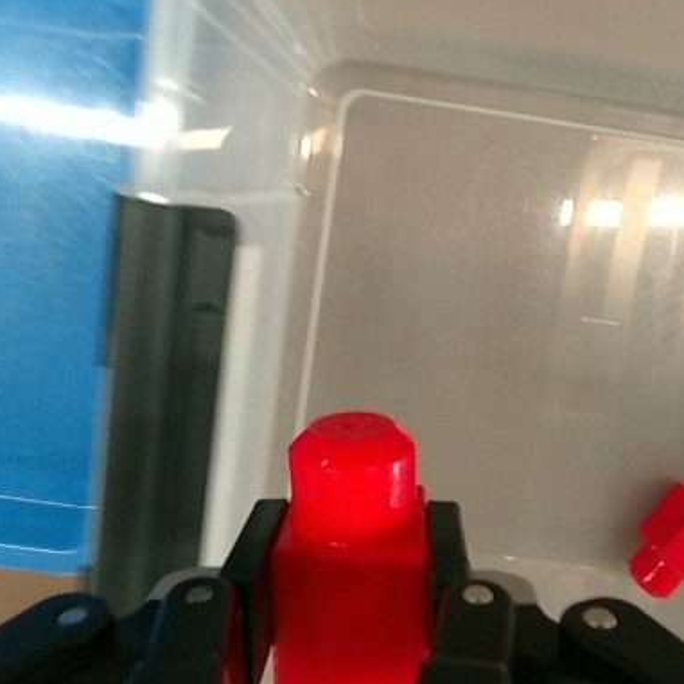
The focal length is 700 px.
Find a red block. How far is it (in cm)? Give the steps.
Pixel: (350, 550)
Opposite edges: (273, 566), (426, 566)
Apparent size = 426 - 273 = 153 px
Actual size ≈ 3.0 cm
Depth = focal length * actual size / apparent size = 700 * 3.0 / 153 = 13.7 cm
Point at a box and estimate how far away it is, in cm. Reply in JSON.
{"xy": [487, 110], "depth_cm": 35.7}
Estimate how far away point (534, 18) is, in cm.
26.1
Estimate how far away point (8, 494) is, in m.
0.39
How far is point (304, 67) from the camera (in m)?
0.33
